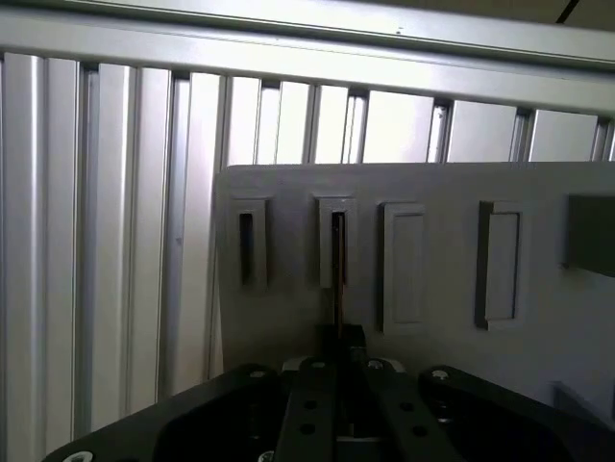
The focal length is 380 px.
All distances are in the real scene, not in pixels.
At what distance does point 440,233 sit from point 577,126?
8.5 cm

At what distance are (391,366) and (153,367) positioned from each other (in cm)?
12.2

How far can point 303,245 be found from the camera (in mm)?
171

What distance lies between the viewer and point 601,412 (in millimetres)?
182

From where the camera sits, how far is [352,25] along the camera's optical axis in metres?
0.166

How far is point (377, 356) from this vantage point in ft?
0.568

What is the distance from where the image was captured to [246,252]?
0.171 metres

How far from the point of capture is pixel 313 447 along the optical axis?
0.076 metres

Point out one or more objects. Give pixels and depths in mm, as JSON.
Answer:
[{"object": "grey plate", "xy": [432, 192], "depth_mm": 167}, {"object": "thin ram", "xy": [338, 290], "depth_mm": 171}]

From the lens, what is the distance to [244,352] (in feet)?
0.578

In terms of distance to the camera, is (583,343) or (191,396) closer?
(191,396)

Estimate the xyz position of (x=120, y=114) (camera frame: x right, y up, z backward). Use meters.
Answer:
(-0.084, 0.054, -0.168)

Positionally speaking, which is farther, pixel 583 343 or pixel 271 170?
pixel 583 343

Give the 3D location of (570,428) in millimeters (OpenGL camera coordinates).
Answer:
(60, -44, -85)

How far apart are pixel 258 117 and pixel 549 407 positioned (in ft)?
0.486

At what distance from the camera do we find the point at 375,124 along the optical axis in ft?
0.566

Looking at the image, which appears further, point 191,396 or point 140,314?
point 140,314

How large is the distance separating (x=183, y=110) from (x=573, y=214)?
183mm
